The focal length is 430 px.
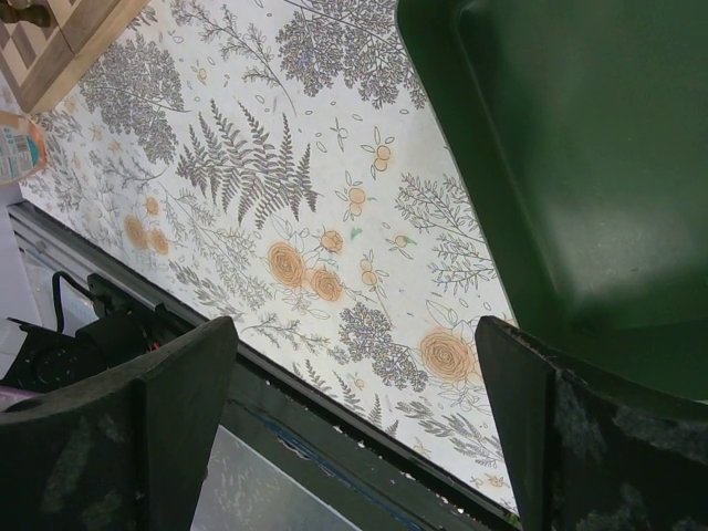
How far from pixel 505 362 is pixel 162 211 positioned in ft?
1.29

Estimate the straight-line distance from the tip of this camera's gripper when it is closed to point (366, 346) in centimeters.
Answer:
20.1

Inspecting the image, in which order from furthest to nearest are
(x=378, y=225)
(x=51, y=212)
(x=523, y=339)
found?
(x=51, y=212)
(x=378, y=225)
(x=523, y=339)

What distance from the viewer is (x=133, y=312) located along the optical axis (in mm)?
523

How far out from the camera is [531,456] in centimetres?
10.4

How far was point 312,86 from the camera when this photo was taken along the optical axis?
280 mm

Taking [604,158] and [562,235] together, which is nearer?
[604,158]

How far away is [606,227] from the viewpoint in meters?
0.22

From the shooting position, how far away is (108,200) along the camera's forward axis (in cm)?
47.2

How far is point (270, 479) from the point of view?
0.52 metres

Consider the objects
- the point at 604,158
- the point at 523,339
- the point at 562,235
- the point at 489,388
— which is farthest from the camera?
the point at 562,235

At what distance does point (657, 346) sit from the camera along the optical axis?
0.689 ft

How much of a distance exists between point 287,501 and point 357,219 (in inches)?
15.32

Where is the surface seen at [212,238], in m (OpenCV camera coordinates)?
(-0.134, -0.029, 0.398)

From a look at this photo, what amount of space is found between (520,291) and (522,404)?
0.11 metres

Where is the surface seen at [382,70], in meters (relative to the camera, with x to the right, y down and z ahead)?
(0.014, -0.116, 0.251)

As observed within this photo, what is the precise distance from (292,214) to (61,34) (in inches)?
10.00

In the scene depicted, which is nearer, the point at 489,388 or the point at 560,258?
the point at 489,388

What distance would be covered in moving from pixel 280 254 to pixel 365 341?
99 millimetres

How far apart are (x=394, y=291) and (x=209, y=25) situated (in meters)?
0.23

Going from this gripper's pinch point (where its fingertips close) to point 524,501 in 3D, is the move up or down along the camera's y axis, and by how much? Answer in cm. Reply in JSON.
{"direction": "down", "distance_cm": 3.9}

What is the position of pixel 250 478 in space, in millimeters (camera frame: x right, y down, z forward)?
(-137, 264, 545)

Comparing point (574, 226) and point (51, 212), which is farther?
point (51, 212)

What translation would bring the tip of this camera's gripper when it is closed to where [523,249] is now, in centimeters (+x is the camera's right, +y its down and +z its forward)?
(8.9, -3.0, 7.9)

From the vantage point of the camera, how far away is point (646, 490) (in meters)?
0.06

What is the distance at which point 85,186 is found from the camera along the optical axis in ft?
1.60

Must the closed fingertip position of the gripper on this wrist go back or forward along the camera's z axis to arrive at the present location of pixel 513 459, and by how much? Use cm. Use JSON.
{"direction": "back", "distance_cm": 3.4}
